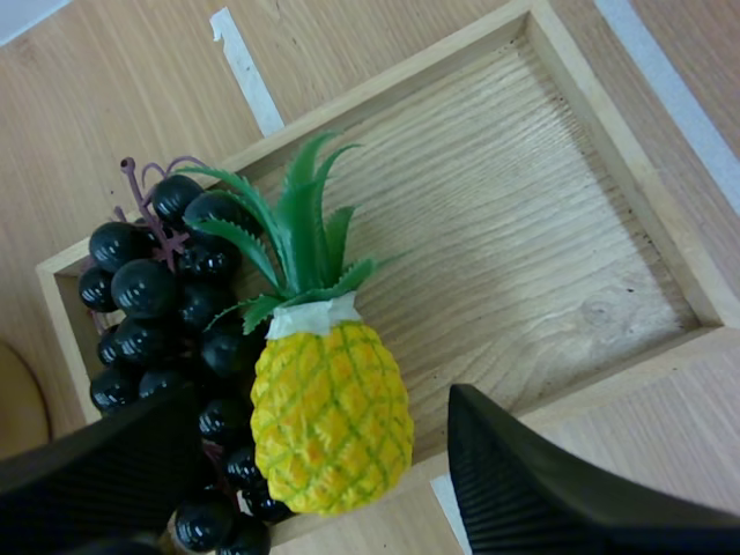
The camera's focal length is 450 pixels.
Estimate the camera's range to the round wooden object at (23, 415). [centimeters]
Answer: 21
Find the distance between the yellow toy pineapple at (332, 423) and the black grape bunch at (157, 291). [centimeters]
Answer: 8
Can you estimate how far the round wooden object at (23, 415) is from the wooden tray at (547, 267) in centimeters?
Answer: 25
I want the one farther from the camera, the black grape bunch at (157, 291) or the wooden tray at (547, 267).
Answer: wooden tray
